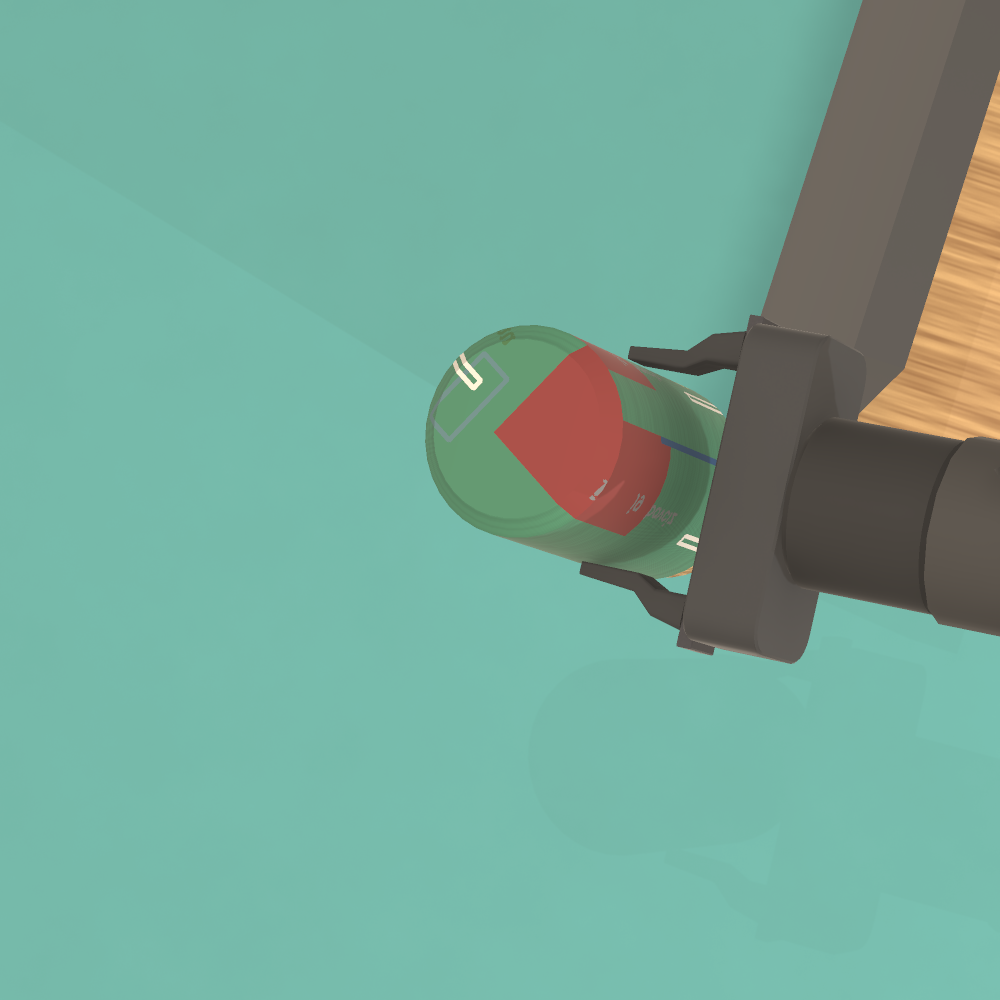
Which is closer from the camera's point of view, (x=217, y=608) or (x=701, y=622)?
(x=701, y=622)

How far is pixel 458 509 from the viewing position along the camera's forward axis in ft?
4.494

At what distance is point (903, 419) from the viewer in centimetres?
174.4

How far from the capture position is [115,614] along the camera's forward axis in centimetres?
235.7

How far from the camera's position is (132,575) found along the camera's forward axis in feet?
7.742

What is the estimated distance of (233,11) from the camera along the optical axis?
94.11 inches

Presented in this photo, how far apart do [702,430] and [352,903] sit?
0.969 meters

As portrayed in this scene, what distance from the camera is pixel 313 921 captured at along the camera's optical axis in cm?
234.4

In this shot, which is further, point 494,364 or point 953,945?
point 953,945

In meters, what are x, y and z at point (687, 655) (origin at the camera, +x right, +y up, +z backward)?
(0.111, -0.092, -2.362)

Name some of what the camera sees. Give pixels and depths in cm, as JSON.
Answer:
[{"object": "jar", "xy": [574, 451], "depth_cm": 135.1}]

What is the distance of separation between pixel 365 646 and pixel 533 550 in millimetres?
115

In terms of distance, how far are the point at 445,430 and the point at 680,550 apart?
0.380ft

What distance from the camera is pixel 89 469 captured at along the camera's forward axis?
2.365 metres

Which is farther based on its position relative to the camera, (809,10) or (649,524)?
(809,10)

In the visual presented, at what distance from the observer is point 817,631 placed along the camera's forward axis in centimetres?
236.5

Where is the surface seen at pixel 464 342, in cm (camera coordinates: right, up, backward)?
(-2.1, 9.4, -237.6)

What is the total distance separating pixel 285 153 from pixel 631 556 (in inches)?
39.58
